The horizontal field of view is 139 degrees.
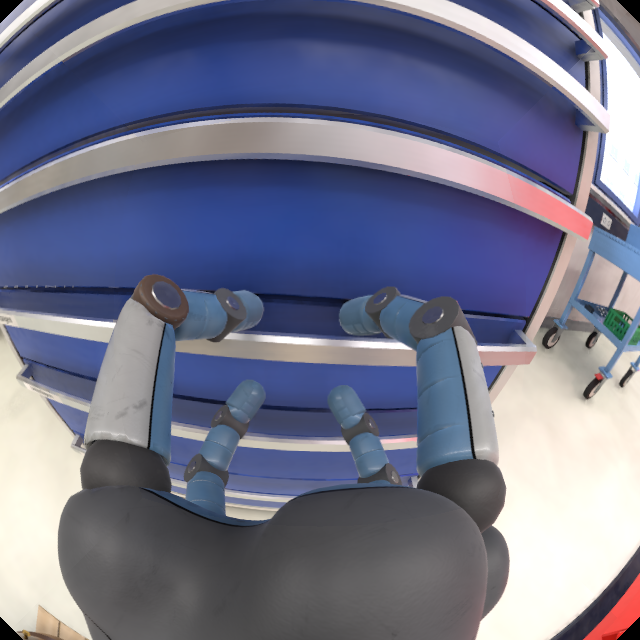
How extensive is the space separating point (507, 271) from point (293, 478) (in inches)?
16.22

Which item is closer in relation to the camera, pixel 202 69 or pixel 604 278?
pixel 202 69

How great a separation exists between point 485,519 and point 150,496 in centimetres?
6.8

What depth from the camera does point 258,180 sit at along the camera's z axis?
14.4 centimetres

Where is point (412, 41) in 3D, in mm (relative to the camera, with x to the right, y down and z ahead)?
(57, -173, 89)

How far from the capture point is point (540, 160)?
126mm

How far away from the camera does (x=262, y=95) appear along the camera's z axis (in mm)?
113

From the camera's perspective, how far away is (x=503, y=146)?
125mm

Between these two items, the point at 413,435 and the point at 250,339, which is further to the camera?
the point at 413,435

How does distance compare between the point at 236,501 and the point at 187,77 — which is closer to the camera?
the point at 187,77

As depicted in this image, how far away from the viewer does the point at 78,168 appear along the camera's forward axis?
9.4cm

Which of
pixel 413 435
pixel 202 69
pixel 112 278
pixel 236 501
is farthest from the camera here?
pixel 236 501

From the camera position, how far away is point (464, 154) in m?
0.11

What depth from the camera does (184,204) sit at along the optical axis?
0.15 metres

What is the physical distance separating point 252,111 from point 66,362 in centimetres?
36.1

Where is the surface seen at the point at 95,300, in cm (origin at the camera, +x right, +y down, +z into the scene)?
(-21.0, -1.8, 18.3)

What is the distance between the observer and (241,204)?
5.96 inches

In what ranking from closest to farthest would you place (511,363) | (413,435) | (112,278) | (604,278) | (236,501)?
(112,278) → (511,363) → (413,435) → (236,501) → (604,278)

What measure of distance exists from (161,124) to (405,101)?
15.5cm

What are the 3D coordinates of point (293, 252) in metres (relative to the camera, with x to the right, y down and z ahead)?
(-0.018, -0.045, 0.172)

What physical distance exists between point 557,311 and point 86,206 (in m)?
2.31

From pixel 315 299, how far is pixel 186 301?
0.389ft

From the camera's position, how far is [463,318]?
84 mm
